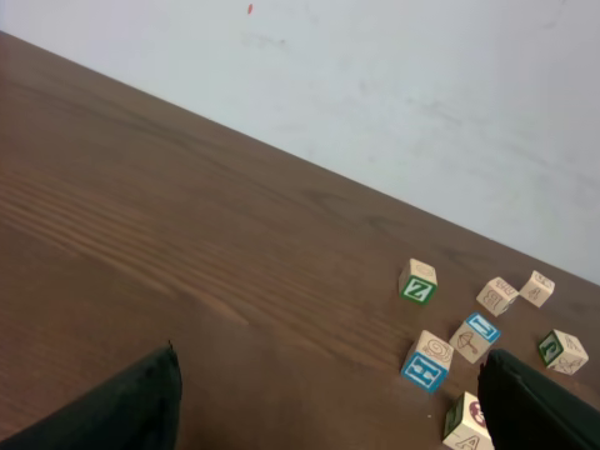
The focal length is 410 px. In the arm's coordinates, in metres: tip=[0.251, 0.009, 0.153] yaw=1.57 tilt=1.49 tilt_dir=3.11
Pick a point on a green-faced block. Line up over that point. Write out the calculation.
Green-faced block: pixel (420, 281)
Going straight down, the gripper lands: below the picture
Gap right in the picture: about 0.155 m
Gap up in the picture: about 0.259 m
Picture right, in the arm's axes = (cos(yaw), sin(yaw)) = (cos(1.57), sin(1.57)) = (0.001, 1.000)
Picture up, in the arm's axes = (-sin(yaw), cos(yaw)) = (-1.000, 0.001)
Move = gap right * picture right + gap up * picture up = 0.155 * (0.001, 1.000) + 0.259 * (-1.000, 0.001) = (-0.259, 0.155) m
Target = tip + move = (0.251, 0.009) + (-0.259, 0.155) = (-0.008, 0.164) m
Distance to move = sqrt((-0.259)^2 + 0.155^2) = 0.302 m
Already lined up (within 0.02 m)? 0.302 >= 0.02, so no
